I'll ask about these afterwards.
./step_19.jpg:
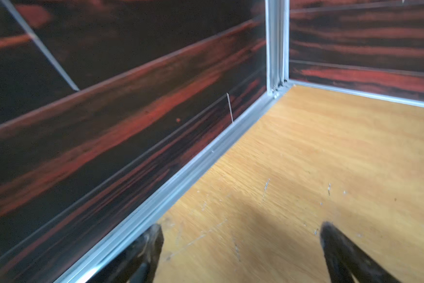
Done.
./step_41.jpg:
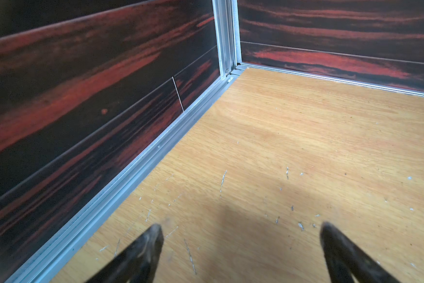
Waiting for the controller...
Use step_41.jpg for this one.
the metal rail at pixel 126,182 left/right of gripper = left
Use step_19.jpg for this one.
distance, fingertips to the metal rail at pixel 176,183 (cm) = 24
